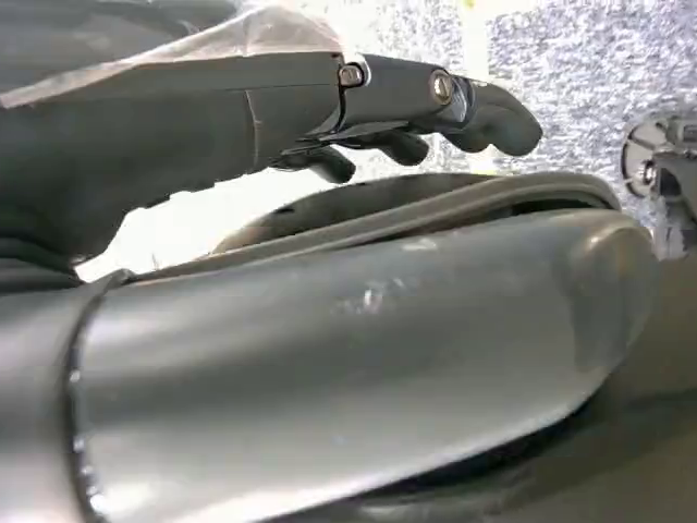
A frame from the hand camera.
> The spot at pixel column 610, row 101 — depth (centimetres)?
It's about 62.4 cm away.
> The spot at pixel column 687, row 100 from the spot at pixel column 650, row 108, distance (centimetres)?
Roughly 4.5 cm.
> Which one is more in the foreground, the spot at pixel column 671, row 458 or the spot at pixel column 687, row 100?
That's the spot at pixel column 671, row 458.
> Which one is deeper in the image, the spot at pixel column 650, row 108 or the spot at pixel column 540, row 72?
The spot at pixel column 540, row 72, it's more distant.
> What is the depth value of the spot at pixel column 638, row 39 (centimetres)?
The spot at pixel column 638, row 39 sits about 57.3 cm away.
